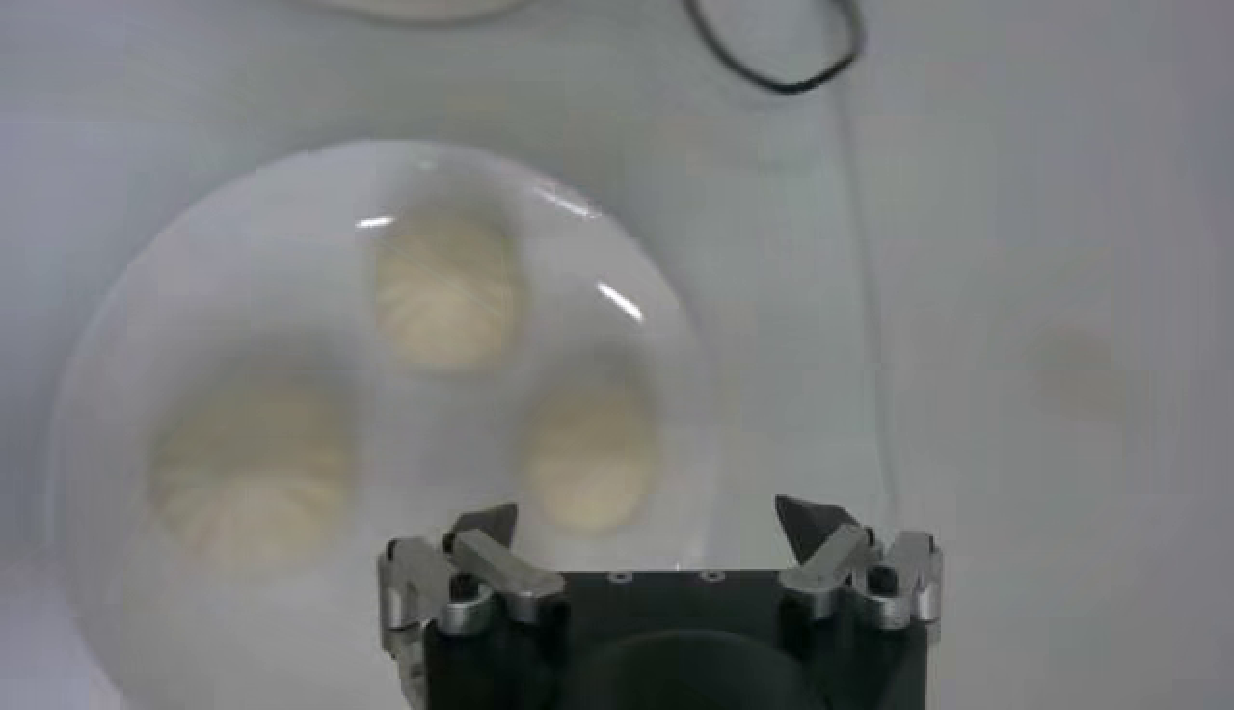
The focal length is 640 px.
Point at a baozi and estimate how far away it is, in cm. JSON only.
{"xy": [446, 290], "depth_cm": 33.8}
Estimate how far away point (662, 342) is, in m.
0.377
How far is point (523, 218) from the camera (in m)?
0.349
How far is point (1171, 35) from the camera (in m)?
0.680
